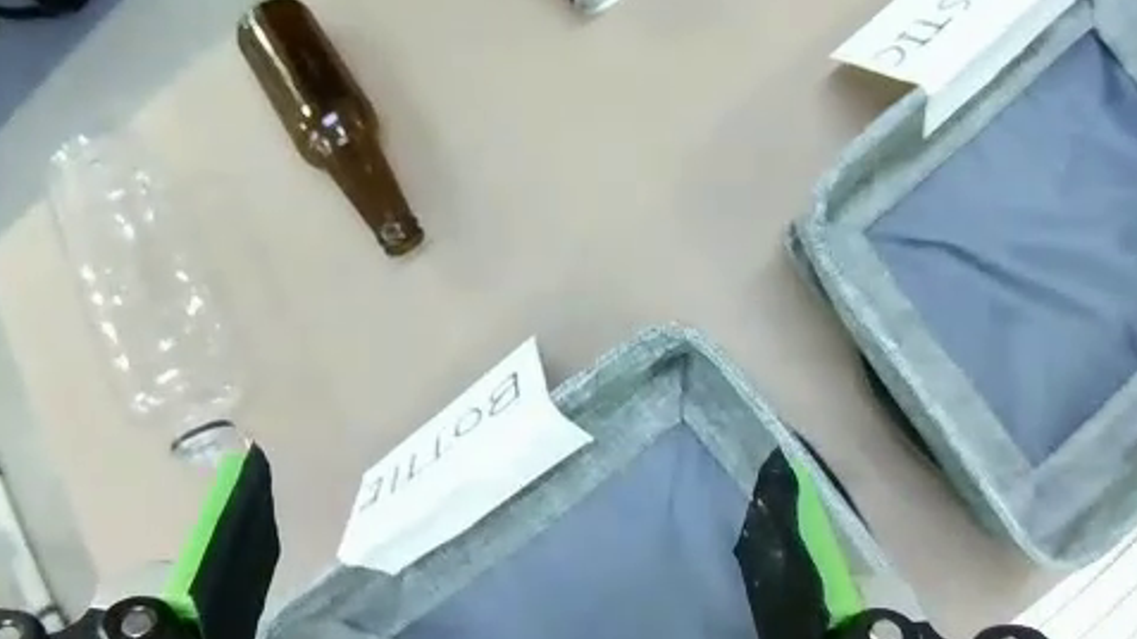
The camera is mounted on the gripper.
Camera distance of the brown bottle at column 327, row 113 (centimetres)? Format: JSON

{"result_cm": 50.8}

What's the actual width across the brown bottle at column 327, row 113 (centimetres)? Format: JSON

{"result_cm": 5.2}

